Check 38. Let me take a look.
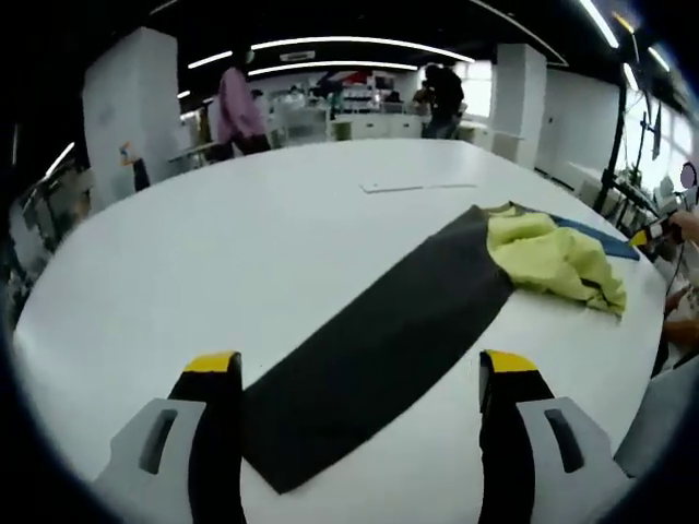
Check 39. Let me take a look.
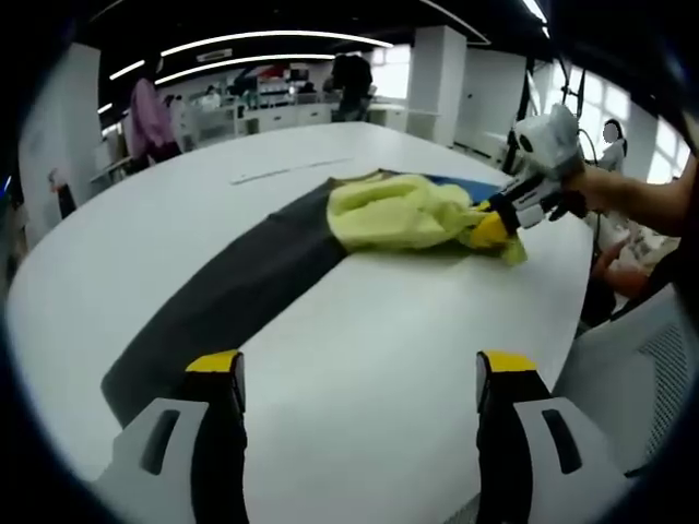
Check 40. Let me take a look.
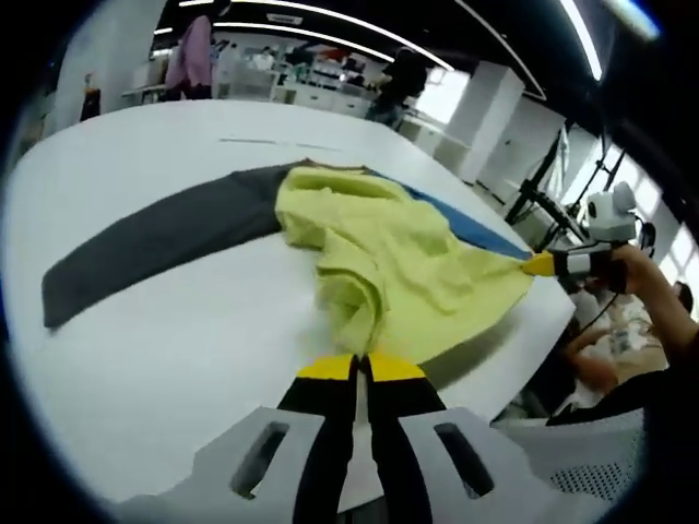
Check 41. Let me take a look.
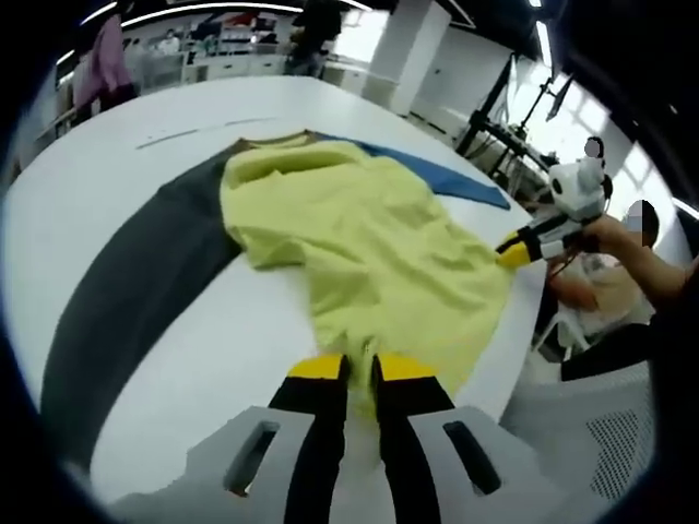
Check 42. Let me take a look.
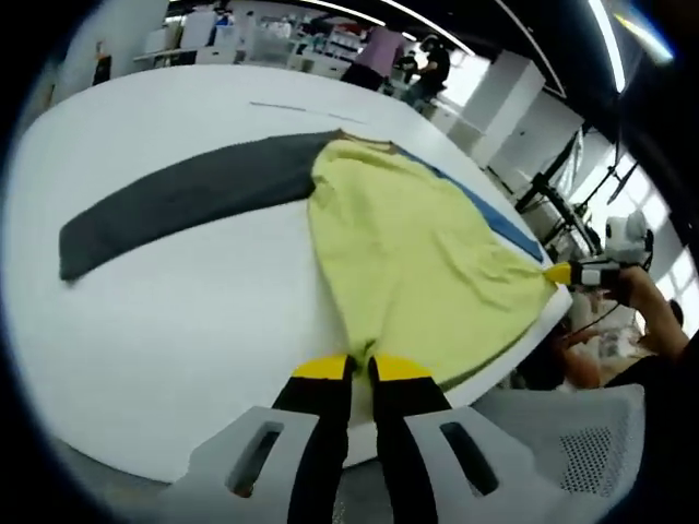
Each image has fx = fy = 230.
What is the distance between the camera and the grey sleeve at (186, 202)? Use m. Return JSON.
{"estimate_m": 0.178}

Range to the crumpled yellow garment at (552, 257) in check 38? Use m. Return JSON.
{"estimate_m": 0.227}

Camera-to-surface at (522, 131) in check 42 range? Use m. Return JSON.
{"estimate_m": 3.324}

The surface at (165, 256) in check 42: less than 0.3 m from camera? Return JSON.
{"estimate": true}

